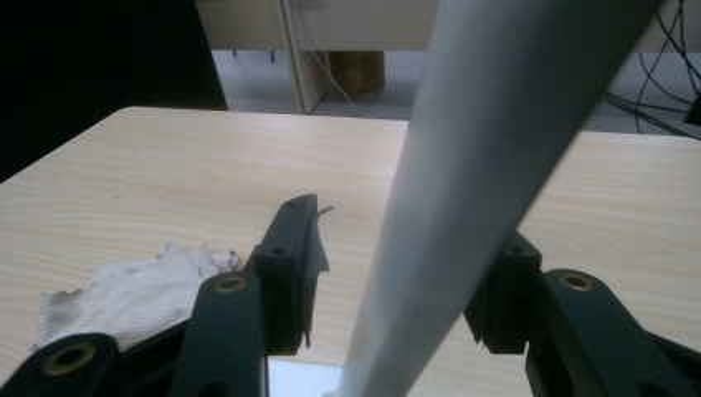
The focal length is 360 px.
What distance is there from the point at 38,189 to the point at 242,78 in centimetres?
208.7

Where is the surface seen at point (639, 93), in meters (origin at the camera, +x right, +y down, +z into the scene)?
(1.317, -0.480, 1.625)

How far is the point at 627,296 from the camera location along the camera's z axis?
0.836ft

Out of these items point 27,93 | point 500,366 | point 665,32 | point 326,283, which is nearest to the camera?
point 500,366

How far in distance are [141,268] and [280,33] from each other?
5.050 feet

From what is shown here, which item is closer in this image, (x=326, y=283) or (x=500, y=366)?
(x=500, y=366)

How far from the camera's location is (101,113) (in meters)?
1.008

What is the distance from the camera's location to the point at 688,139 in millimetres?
385

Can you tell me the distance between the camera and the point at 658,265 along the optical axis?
27.1 cm

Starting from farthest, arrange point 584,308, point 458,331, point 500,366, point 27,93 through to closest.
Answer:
point 27,93 → point 458,331 → point 500,366 → point 584,308

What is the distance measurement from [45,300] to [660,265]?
454mm

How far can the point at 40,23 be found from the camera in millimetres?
849

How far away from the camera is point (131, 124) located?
0.544m

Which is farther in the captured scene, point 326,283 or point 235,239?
point 235,239

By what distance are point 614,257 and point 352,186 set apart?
0.236 m

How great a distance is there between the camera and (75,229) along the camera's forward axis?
1.219 feet

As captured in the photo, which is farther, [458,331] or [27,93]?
[27,93]

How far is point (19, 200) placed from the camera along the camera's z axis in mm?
421

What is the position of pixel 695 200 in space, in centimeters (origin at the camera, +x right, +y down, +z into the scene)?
(30.7, 0.2, 31.8)

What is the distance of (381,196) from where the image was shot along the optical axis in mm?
364

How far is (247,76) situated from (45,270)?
2251mm

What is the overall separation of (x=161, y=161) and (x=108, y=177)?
6.3cm

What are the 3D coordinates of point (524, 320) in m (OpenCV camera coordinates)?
(0.036, 0.025, 0.073)
